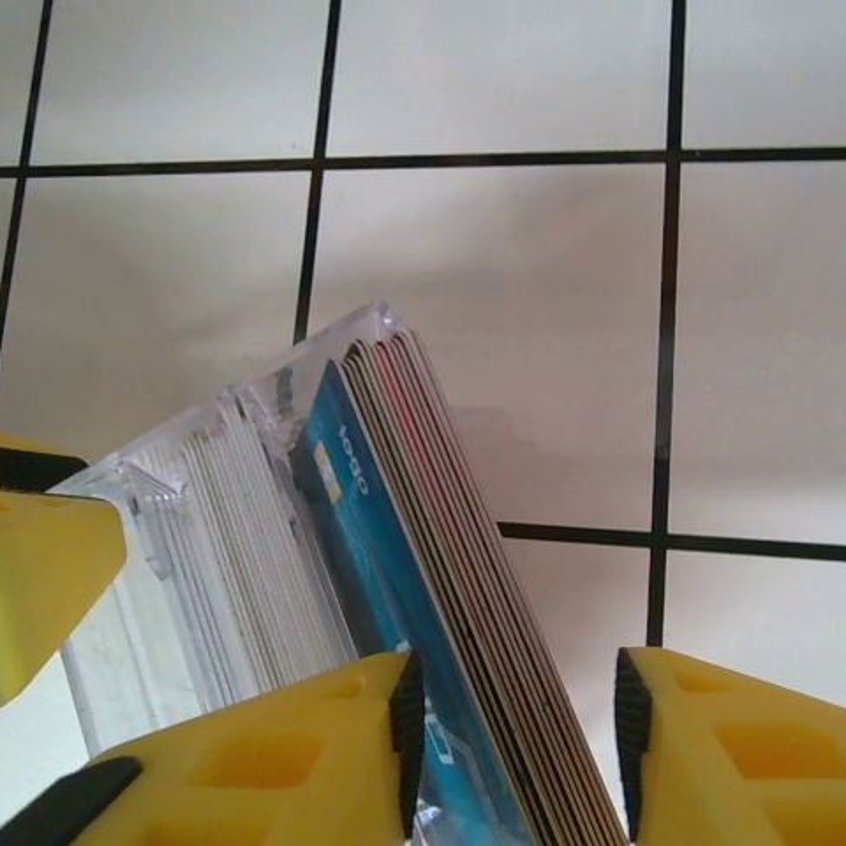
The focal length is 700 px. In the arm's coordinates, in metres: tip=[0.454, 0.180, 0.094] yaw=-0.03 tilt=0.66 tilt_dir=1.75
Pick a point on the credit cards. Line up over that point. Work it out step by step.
Credit cards: at (452, 582)
Going straight down, the gripper lands at: (521, 684)
Offset right in the image ≈ -0.009 m
Offset up in the image ≈ 0.014 m
Image right, in the arm's axes = (cos(yaw), sin(yaw)) = (cos(-0.03), sin(-0.03)) = (1.000, -0.030)
Image up, in the arm's axes = (-sin(yaw), cos(yaw)) = (0.030, 1.000)
Move = offset right * image right + offset up * image up = -0.009 * (1.000, -0.030) + 0.014 * (0.030, 1.000) = (-0.009, 0.014) m
Goal = tip + move = (0.454, 0.180) + (-0.009, 0.014) = (0.445, 0.194) m
Length of the move = sqrt((-0.009)^2 + 0.014^2) = 0.017 m
Lined up before moving (within 0.02 m)? 0.017 < 0.02, so yes
